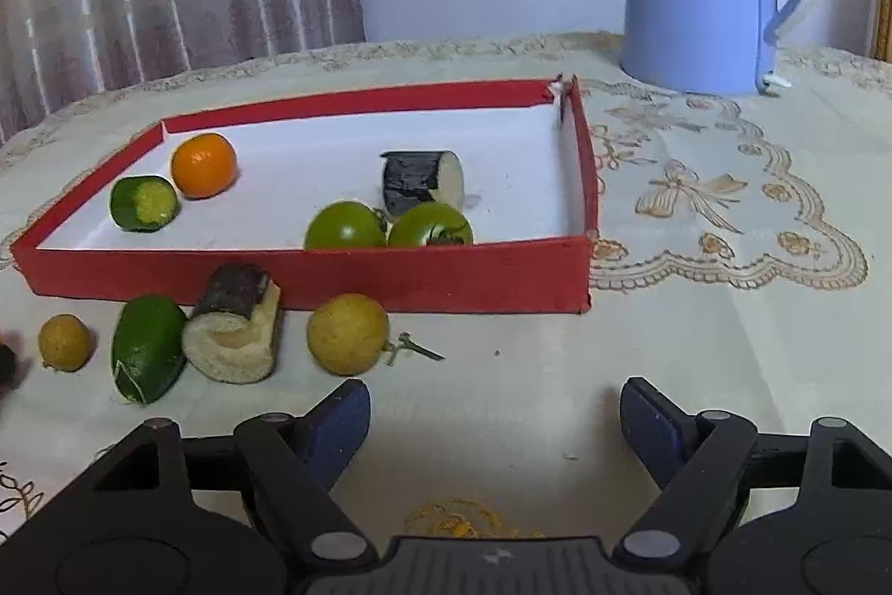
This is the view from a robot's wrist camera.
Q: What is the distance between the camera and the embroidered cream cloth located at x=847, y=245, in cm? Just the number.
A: 23.2
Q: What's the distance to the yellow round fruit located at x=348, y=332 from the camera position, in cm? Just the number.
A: 17.4
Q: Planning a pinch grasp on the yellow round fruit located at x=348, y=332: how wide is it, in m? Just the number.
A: 0.030
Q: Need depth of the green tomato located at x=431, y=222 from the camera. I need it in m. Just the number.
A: 0.206
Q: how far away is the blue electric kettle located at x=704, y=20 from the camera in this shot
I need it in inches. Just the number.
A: 15.8
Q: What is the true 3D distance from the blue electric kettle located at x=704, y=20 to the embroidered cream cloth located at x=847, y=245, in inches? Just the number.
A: 10.3
